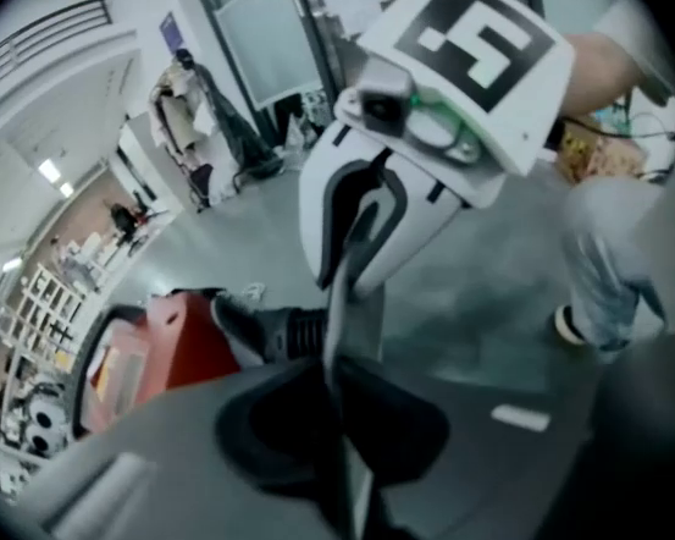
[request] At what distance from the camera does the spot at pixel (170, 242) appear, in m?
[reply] 1.315
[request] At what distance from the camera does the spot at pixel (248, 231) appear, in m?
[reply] 0.995
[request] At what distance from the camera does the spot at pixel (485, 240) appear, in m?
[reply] 0.573
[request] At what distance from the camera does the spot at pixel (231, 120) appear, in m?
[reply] 1.162
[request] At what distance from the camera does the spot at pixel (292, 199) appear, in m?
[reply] 1.108
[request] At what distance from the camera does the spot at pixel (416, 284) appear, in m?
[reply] 0.544
